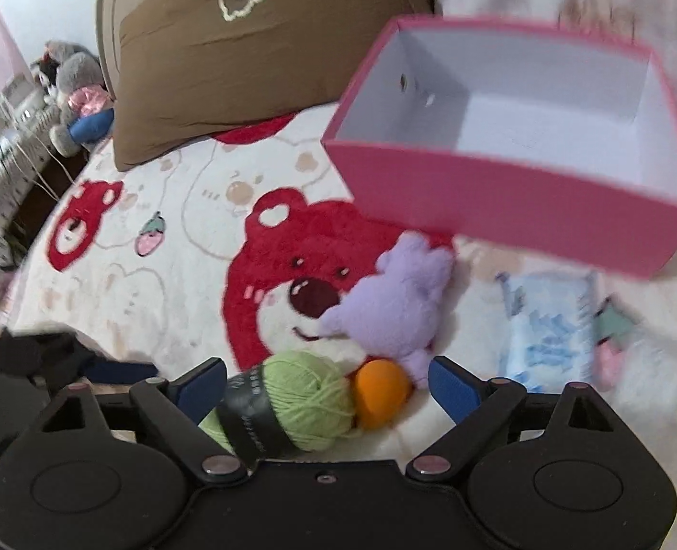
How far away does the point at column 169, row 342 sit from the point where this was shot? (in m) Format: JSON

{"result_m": 0.341}

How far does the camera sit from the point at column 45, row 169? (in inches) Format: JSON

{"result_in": 35.1}

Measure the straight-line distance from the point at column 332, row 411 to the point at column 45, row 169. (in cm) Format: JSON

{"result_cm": 128.8}

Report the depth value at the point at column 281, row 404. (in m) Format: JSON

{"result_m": 0.209}

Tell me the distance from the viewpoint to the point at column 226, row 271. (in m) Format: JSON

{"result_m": 0.369}

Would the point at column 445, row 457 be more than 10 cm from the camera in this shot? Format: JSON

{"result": false}

